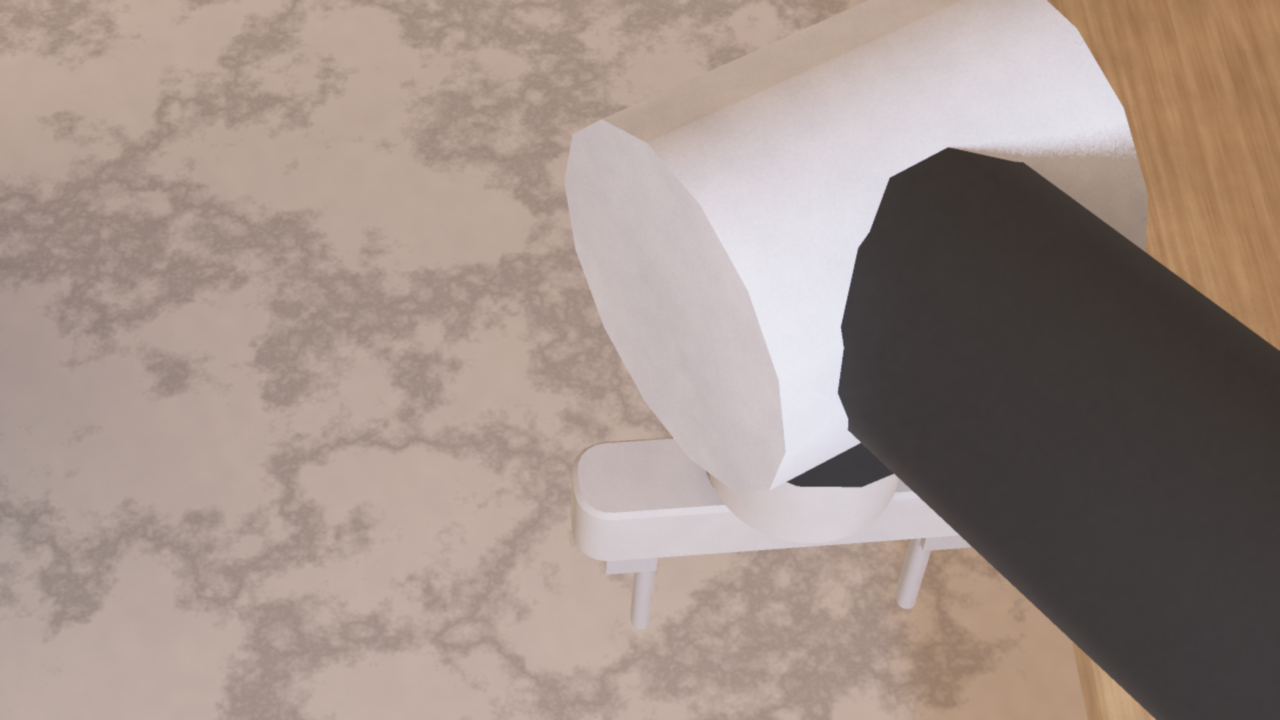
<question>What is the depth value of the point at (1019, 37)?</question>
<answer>approx. 22.9 inches</answer>
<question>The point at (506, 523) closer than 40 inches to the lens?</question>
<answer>no</answer>
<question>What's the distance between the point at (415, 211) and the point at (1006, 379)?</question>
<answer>approx. 59.8 inches</answer>
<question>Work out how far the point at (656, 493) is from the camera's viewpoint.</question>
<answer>approx. 27.7 inches</answer>
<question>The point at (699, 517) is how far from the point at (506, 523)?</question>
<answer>approx. 43.3 inches</answer>
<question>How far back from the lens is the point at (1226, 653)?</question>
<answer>approx. 18.2 inches</answer>
